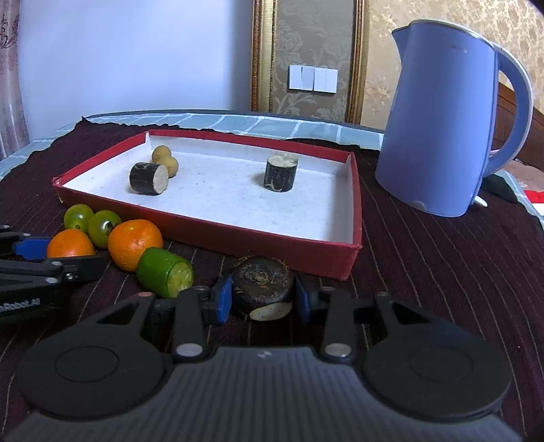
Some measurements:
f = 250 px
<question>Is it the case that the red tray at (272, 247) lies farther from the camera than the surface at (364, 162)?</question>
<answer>No</answer>
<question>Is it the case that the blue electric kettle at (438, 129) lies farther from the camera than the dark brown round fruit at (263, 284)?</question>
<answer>Yes</answer>
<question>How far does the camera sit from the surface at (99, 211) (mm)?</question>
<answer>About 190 mm</answer>
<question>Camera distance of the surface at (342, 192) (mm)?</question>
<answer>About 277 mm</answer>
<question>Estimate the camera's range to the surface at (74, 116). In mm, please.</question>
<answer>About 898 mm</answer>
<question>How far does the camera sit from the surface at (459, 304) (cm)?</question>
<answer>About 14.4 cm</answer>
